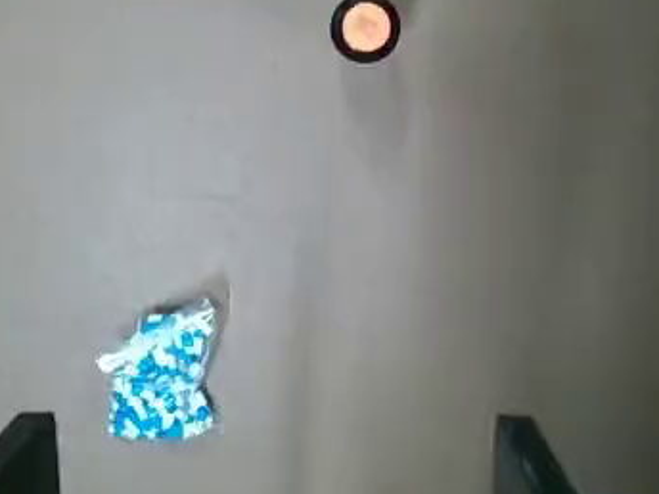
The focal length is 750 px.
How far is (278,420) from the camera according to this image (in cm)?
61.4

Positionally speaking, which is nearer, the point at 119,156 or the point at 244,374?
the point at 119,156

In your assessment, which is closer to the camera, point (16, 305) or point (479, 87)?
point (479, 87)

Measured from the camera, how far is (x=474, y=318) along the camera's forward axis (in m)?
0.587

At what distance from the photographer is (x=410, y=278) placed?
0.579 metres

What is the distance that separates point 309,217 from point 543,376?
0.224m

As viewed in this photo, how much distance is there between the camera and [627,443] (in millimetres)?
612

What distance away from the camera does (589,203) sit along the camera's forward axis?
560 millimetres

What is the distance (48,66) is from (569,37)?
383 mm

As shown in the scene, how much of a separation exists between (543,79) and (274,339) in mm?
285

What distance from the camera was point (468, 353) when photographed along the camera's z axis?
595 millimetres

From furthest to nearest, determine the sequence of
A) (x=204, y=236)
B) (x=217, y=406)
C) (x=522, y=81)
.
1. (x=217, y=406)
2. (x=204, y=236)
3. (x=522, y=81)

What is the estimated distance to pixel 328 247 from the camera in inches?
22.60

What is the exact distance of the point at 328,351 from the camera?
0.597 metres

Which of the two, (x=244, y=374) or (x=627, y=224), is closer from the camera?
(x=627, y=224)

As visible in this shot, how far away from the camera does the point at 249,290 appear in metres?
0.585

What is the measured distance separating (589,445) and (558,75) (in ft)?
0.977

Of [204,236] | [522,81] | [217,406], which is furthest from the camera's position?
[217,406]

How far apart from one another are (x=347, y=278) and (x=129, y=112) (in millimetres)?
209

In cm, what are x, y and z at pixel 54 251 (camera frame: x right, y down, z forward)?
(-21.5, 0.3, 58.0)

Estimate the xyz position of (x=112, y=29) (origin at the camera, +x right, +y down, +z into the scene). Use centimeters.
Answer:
(-16.0, -16.0, 53.3)

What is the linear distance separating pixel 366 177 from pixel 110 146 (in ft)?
0.641

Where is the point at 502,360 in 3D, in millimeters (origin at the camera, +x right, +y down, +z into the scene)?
(136, 89, 596)
